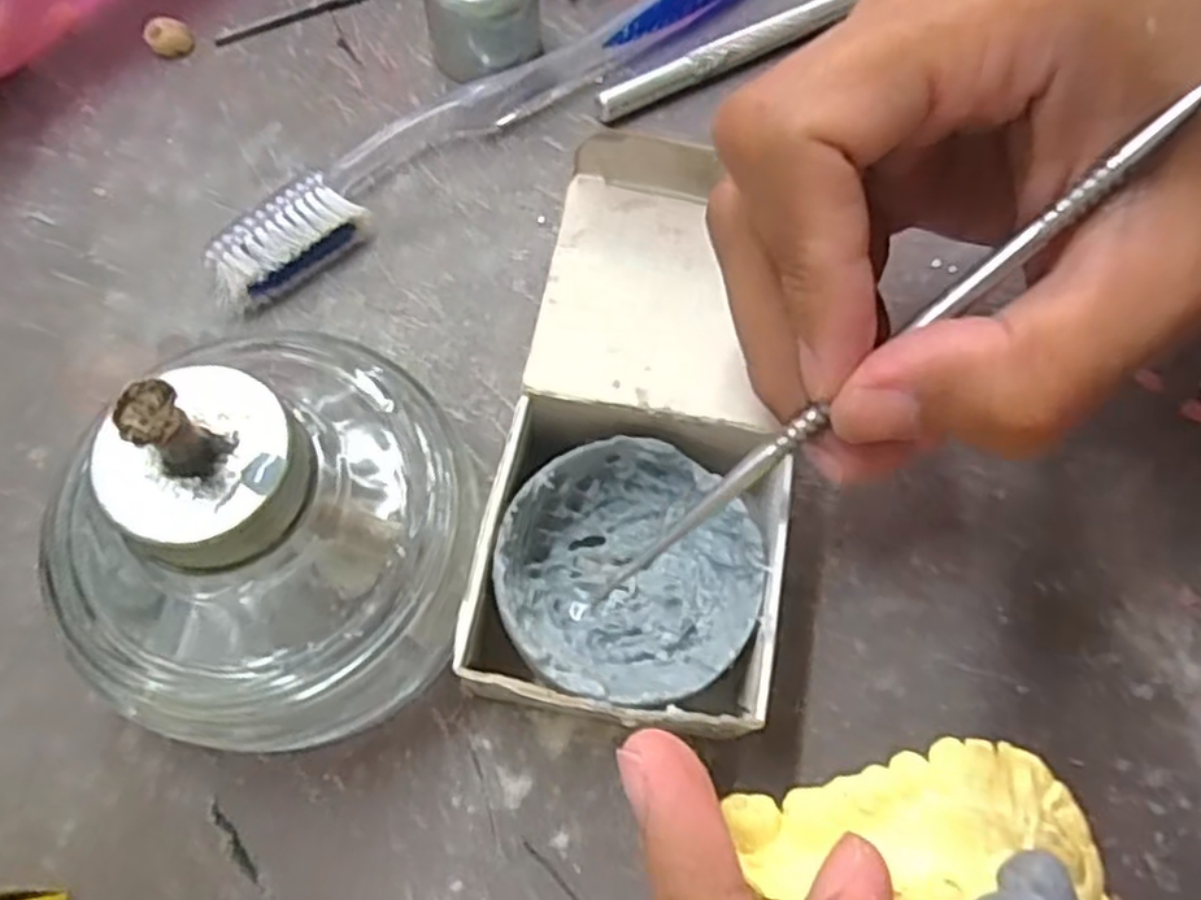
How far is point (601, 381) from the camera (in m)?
0.154
